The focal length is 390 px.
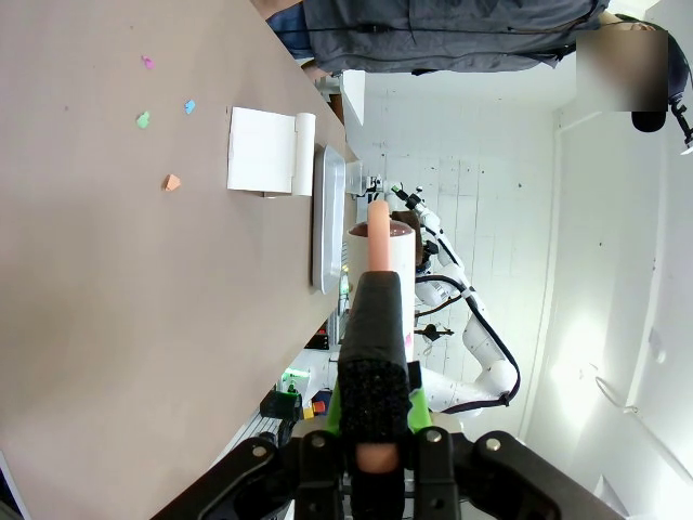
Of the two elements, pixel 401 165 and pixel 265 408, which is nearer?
pixel 265 408

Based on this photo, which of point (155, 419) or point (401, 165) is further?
point (401, 165)

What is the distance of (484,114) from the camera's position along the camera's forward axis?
11.970 ft

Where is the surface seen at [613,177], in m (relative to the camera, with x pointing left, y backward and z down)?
(-2.037, -2.459, -0.676)

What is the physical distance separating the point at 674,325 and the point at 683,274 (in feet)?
0.985

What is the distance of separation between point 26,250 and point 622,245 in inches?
120.93

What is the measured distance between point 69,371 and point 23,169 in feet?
0.449

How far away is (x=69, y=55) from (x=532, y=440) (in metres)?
4.433

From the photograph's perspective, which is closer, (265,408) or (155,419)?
(155,419)

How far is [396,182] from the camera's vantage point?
3927 mm

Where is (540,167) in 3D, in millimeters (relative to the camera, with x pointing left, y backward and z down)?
(-1983, -3584, -1003)

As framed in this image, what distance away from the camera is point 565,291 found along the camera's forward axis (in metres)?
3.266

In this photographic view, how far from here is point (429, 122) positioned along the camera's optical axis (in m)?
3.785

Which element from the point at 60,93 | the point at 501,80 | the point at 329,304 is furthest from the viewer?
the point at 501,80

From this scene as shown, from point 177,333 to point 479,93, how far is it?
3996 millimetres

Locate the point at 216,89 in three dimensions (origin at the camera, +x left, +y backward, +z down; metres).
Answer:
(0.146, -0.395, -0.198)

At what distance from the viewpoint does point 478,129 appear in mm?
3684

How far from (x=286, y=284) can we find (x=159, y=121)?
1.506 ft

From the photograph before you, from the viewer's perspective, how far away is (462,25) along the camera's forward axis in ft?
2.072

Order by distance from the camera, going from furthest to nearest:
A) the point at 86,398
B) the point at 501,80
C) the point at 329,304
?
the point at 501,80 → the point at 329,304 → the point at 86,398

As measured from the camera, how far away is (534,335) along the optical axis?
3.730 m

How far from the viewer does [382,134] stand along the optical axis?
12.809 ft

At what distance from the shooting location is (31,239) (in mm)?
182
